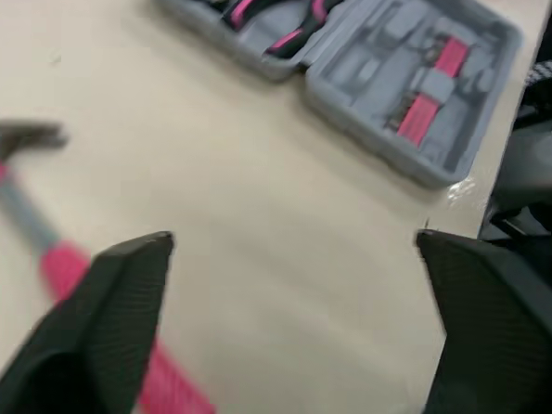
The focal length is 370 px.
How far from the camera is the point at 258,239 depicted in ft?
0.621

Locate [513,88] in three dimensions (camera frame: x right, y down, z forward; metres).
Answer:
(0.185, -0.092, 0.286)

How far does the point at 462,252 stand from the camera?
80 mm

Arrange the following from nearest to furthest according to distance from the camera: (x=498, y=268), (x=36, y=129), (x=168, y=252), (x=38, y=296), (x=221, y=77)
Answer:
(x=498, y=268) → (x=168, y=252) → (x=38, y=296) → (x=36, y=129) → (x=221, y=77)

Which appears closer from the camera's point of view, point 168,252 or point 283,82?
point 168,252

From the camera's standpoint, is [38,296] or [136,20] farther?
[136,20]

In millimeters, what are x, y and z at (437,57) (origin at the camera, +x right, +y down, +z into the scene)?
(120, -111, 272)

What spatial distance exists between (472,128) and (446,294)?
194mm

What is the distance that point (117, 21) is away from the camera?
0.234m

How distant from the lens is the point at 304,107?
232 mm

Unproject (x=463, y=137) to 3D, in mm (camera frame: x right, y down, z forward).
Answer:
(121, -45, 237)

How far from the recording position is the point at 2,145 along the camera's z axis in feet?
0.557

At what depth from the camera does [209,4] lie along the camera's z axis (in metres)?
0.249

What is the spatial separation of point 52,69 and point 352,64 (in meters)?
0.187

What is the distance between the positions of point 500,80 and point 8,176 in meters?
0.316

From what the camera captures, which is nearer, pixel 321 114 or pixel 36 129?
pixel 36 129

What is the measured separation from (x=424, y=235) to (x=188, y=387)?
0.112 metres

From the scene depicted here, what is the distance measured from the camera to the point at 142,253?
0.259 ft

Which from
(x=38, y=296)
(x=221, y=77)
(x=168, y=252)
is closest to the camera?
(x=168, y=252)

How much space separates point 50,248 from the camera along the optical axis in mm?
165

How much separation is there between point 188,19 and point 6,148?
0.141 metres

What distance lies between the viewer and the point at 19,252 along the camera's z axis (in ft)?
0.530

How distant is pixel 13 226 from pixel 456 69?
0.970ft
